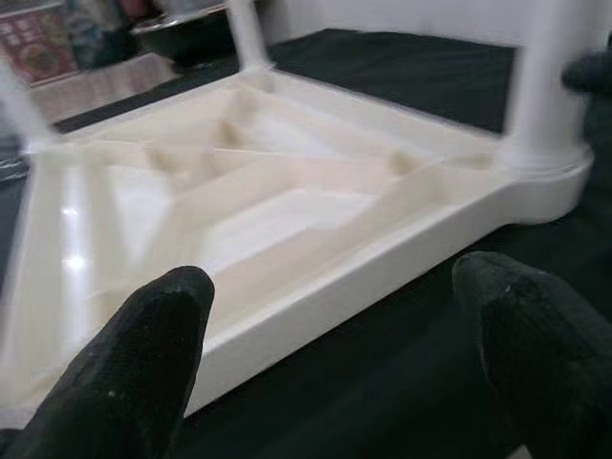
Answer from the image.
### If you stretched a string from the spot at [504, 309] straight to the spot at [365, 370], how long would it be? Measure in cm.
They're about 14 cm apart.

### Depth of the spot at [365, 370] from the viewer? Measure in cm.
It's about 20 cm away.

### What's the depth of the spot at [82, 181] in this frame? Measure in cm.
The spot at [82, 181] sits about 39 cm away.

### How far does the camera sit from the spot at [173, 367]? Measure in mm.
74 mm.

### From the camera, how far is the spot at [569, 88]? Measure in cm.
Around 21 cm.

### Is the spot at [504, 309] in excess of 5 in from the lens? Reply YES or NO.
NO

